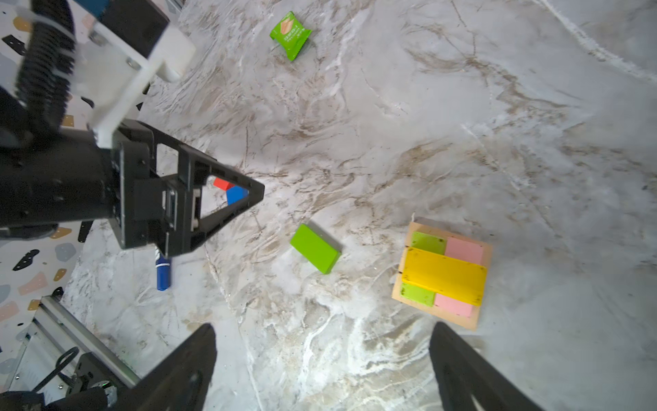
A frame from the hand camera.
pixel (512, 39) depth:
26.6 cm
pixel (267, 347) distance from lens:
28.5 cm
range to pixel (243, 341):
29.8 cm
